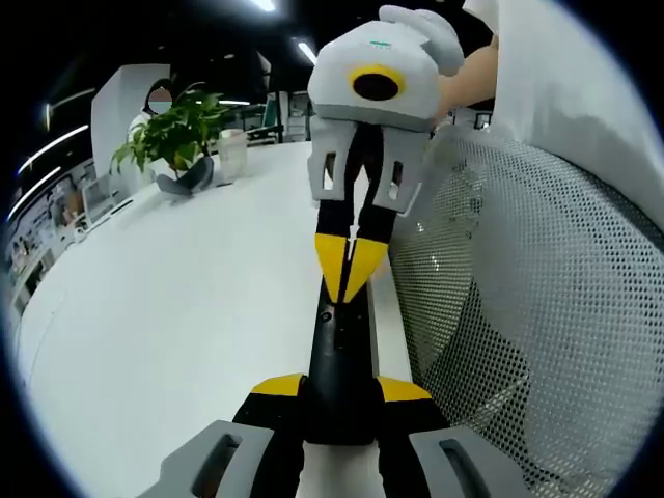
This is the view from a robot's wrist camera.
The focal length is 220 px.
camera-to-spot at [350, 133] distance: 0.122 m
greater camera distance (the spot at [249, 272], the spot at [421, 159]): the spot at [249, 272]
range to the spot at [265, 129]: 1.330 m
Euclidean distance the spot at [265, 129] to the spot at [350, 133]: 1.656 m
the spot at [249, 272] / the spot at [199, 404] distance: 0.139 m
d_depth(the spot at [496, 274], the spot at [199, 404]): 0.051 m
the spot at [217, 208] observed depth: 0.359 m
